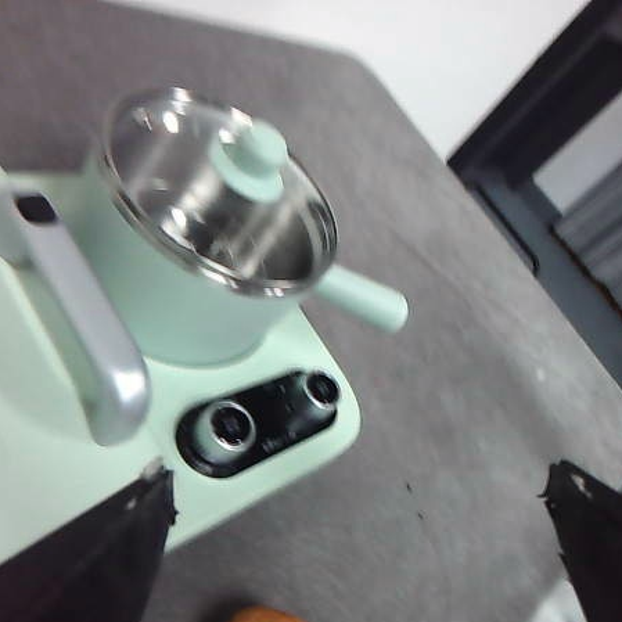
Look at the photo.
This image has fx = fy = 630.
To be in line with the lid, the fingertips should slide 8.4 cm to the left.
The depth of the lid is 36.3 cm.
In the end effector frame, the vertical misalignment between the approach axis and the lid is 3.2 cm up.
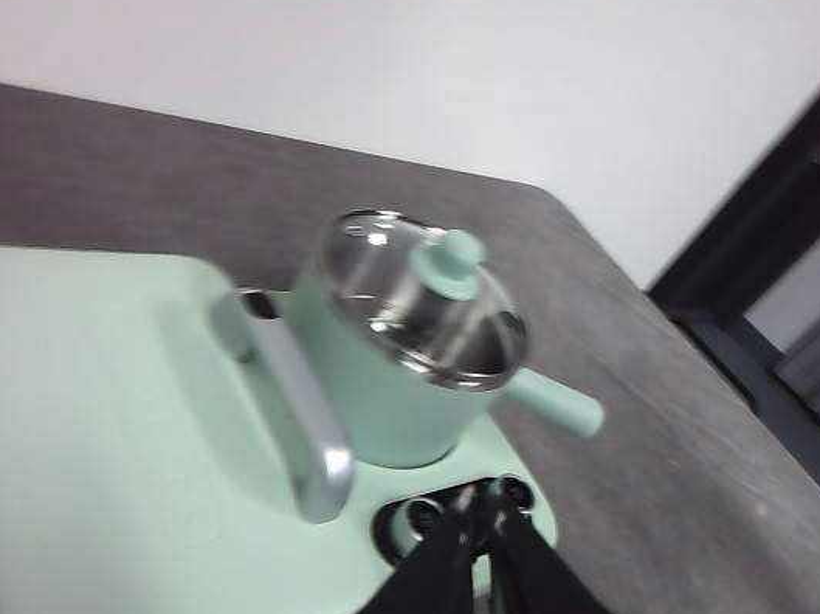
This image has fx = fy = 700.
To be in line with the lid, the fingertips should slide 4.6 cm to the left.
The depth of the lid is 44.5 cm.
